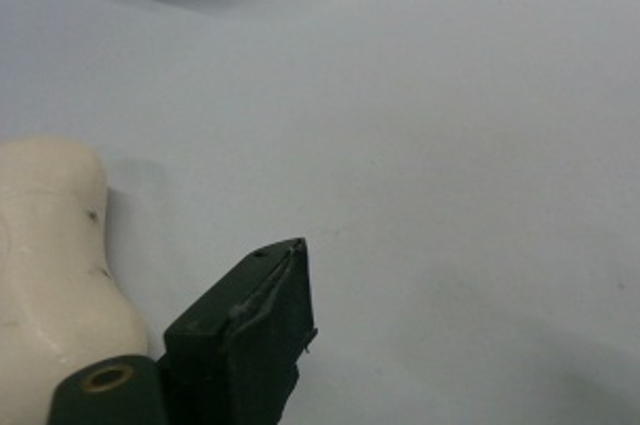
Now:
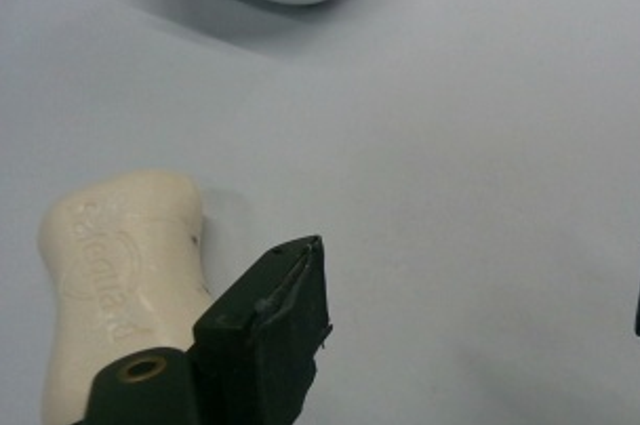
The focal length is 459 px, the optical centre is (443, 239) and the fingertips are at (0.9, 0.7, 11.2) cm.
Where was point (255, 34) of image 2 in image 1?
out of view
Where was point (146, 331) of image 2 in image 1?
[11, 324]
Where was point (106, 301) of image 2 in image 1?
out of view
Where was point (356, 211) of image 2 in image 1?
[297, 182]
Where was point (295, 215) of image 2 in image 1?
[224, 188]
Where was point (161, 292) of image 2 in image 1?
[35, 277]
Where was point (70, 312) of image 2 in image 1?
out of view
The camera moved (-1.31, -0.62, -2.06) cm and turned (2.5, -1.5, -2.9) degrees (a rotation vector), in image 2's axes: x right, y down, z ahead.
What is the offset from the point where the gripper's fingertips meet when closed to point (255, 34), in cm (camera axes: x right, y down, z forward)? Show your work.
Match in image 1: out of view, so can't triangulate
Depth ≈ 24.3 cm
Right of the camera = (x − centre x) × depth ÷ focal length = (255 − 443) × 24.3 ÷ 459 = -10.0 cm
Down from the camera = (y − centre y) × depth ÷ focal length = (34 − 239) × 24.3 ÷ 459 = -10.9 cm
From the fingertips = (right, down, depth) − fingertips = (-10.0, -10.9, 24.3) − (0.9, 0.7, 11.2) = (-10.9, -11.6, 13.1) cm
Is that point where the fingertips would close? no
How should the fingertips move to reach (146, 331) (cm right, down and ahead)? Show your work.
Match in image 1: (11, 324)
Lens distortion: small
Corrected for the turn = (11, 324) rotated by (-2.5, 1.5, 2.9) degrees = (26, 321)
Shift in x = 26 − 146 = -120 px
Pixels from centre = 26 − 443 = -417 px
Depth = (focal length × move right − pixels from centre × move ahead) ÷ shift = (459 × (-1.31) − (-417) × (-2.06)) ÷ (-120) = (-601.29 − 859.02) ÷ (-120) = -1460.31 ÷ (-120) = 12.2 cm
Right of the camera = (x − centre x) × depth ÷ focal length = (146 − 443) × 12.2 ÷ 459 = -7.9 cm
Down from the camera = (y − centre y) × depth ÷ focal length = (331 − 239) × 12.2 ÷ 459 = 2.4 cm
From the fingertips = (right, down, depth) − fingertips = (-7.9, 2.4, 12.2) − (0.9, 0.7, 11.2) = (-8.8, 1.7, 1.0) cm
Is that point where the fingertips would close? no
